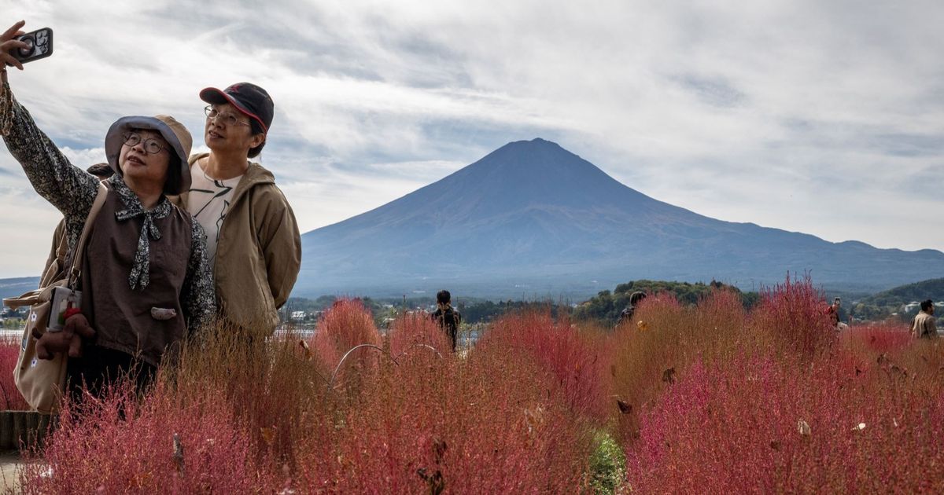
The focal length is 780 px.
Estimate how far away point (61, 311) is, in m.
2.754
